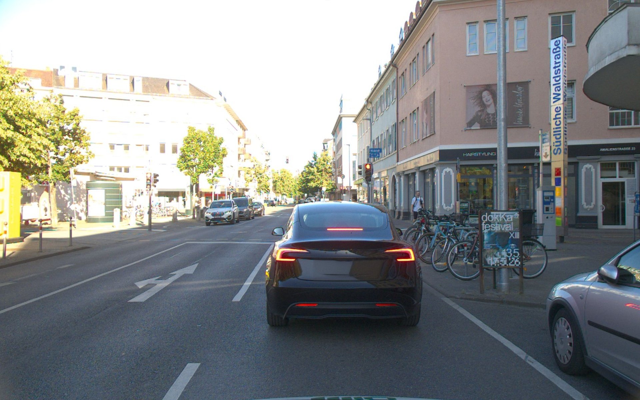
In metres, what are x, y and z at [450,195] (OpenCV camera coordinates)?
(6.34, -0.08, 27.17)

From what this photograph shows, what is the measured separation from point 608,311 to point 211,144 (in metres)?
42.3

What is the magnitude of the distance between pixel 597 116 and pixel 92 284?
2335 cm

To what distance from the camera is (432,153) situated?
28.9m

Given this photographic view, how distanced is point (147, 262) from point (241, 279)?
14.2 feet

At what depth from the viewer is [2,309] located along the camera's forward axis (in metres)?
7.84

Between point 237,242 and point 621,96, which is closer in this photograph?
point 621,96

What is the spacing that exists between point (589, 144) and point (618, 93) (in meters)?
14.0

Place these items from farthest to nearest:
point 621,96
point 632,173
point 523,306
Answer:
point 632,173, point 621,96, point 523,306

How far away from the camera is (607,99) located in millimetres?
13053

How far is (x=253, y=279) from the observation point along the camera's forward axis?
33.5ft

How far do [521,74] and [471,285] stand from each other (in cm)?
1957

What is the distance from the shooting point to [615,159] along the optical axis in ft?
81.9

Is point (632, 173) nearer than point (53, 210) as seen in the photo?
Yes

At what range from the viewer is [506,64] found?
8577 mm

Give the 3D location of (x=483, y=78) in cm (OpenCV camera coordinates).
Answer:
(790, -560, 2679)

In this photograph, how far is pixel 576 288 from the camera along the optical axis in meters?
4.74

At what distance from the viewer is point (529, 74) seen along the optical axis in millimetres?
26104

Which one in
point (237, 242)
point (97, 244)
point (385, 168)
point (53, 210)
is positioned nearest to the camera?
point (237, 242)

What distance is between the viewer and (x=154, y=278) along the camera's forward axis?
1045cm

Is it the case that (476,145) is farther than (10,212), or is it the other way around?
(476,145)

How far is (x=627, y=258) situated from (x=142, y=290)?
24.7ft

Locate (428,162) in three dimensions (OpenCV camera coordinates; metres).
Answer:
(5.70, -1.78, 29.72)
